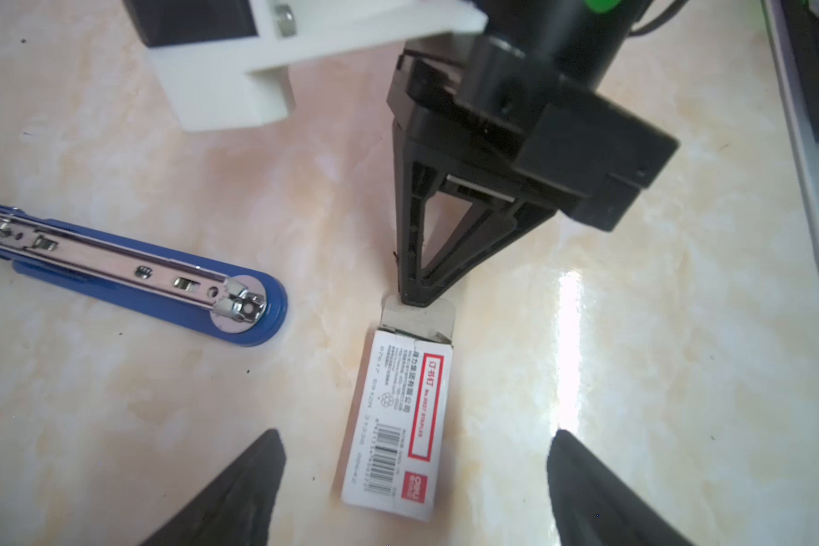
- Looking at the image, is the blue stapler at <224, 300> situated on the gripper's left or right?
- Left
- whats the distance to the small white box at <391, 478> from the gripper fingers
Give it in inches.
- Around 2.3 in
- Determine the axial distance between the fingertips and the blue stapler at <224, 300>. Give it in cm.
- Around 5.8 cm
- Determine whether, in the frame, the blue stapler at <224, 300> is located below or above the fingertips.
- Above
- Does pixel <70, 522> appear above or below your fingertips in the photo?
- Below
